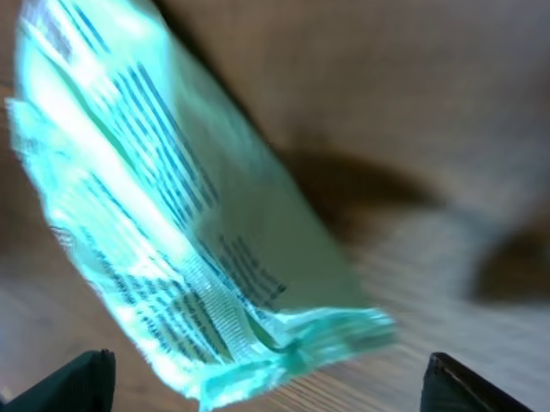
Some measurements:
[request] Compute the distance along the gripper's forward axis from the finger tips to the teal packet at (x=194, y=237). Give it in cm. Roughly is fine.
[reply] 2 cm
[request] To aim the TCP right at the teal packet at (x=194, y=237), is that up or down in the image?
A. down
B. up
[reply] B. up
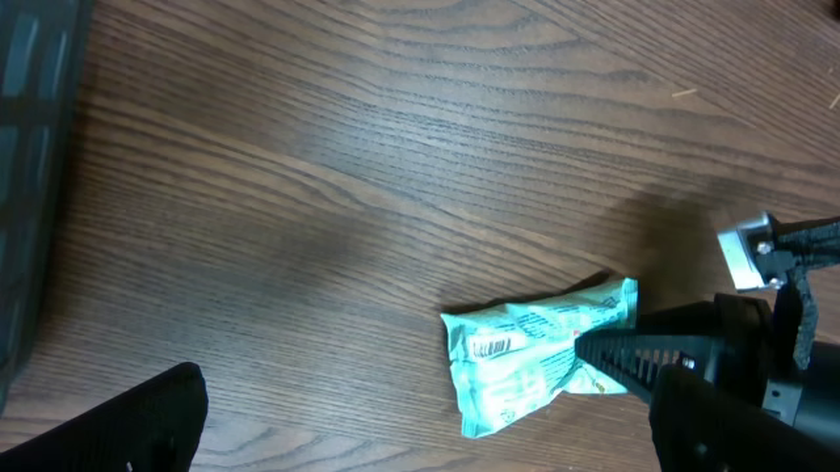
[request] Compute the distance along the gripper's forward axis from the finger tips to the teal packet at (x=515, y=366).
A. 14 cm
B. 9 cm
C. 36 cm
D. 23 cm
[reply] A. 14 cm
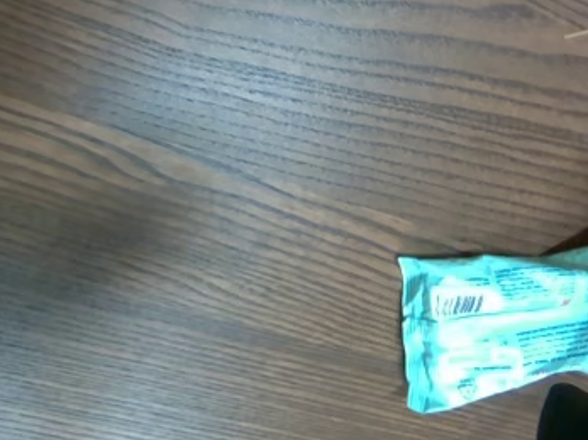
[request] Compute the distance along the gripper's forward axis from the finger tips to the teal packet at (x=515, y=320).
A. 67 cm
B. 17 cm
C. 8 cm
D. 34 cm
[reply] B. 17 cm
